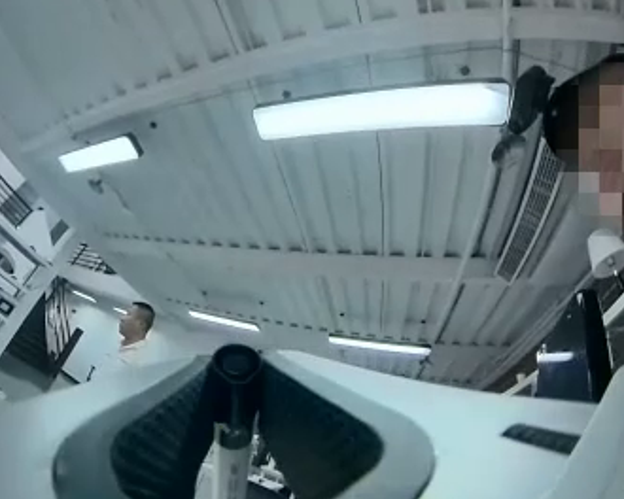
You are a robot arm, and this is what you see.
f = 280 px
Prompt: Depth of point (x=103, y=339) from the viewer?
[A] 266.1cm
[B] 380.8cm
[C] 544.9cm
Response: C

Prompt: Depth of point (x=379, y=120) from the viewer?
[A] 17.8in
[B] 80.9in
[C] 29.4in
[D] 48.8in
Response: D

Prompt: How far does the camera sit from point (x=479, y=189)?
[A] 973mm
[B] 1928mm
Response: B

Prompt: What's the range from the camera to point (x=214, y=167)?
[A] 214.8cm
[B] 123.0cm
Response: A

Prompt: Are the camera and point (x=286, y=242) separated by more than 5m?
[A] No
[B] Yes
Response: A

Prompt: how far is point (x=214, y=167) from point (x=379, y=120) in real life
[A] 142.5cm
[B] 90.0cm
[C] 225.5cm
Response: A

